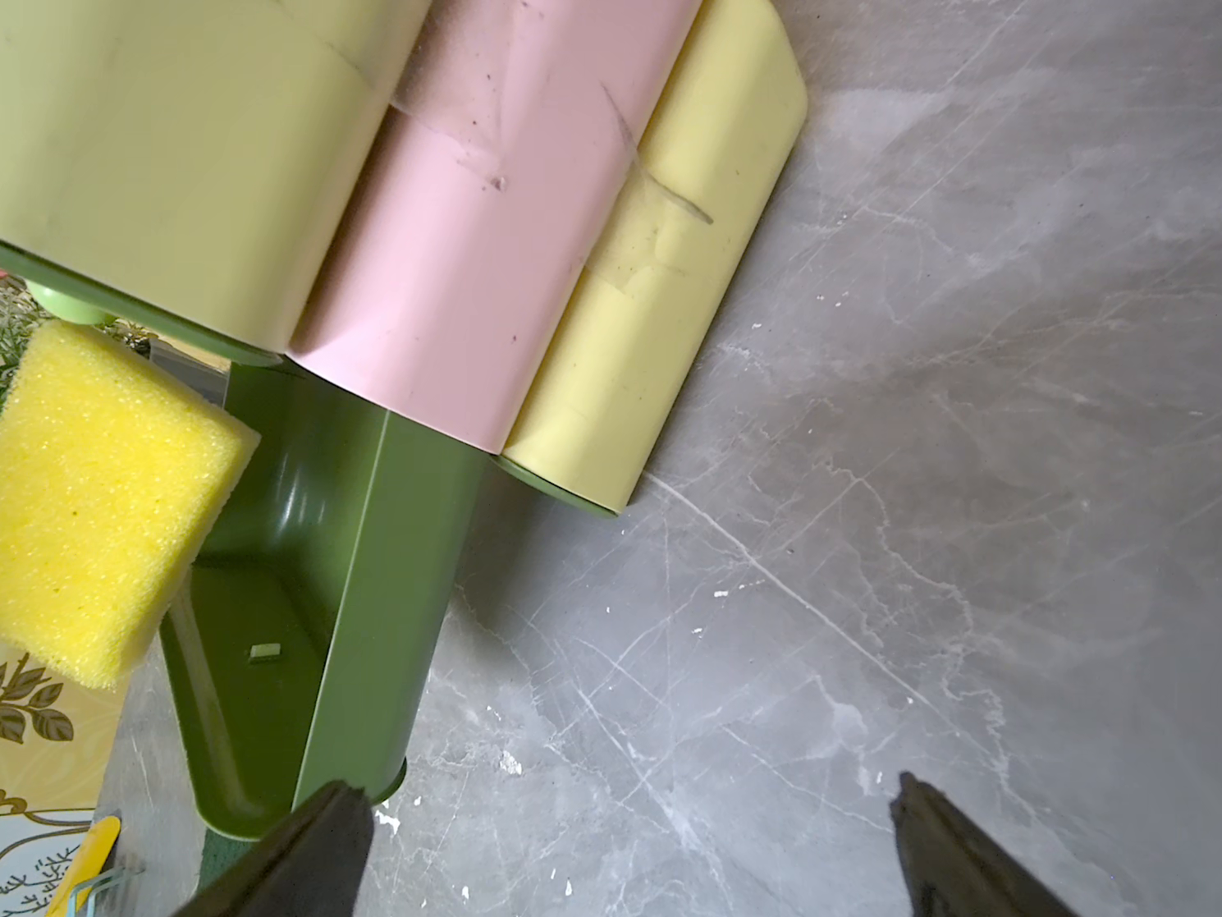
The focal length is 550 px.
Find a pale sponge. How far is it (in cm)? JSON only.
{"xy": [113, 463], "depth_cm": 18.6}
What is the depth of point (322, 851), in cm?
8.5
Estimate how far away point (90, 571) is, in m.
0.19
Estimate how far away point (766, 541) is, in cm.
22.2
